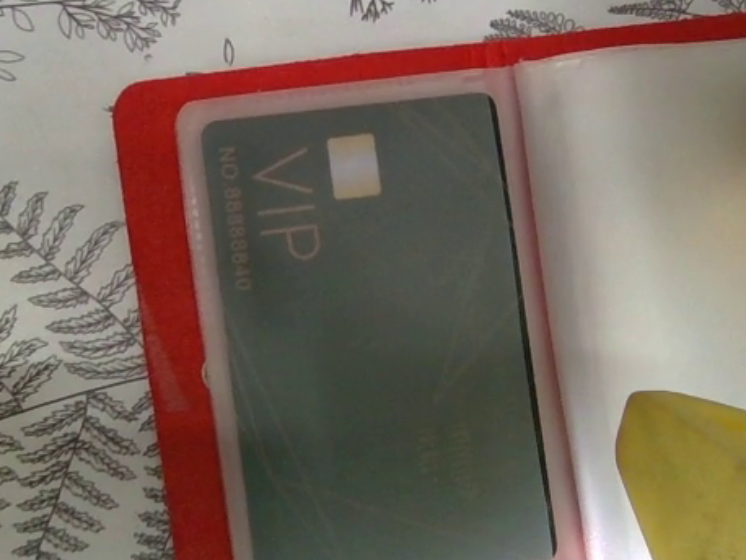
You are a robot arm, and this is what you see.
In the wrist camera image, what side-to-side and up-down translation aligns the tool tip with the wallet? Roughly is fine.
Left 0.03 m; up 0.01 m.
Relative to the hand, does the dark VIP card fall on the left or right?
Right.
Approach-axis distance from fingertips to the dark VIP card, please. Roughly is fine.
0.02 m.
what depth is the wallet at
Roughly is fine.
0.11 m.
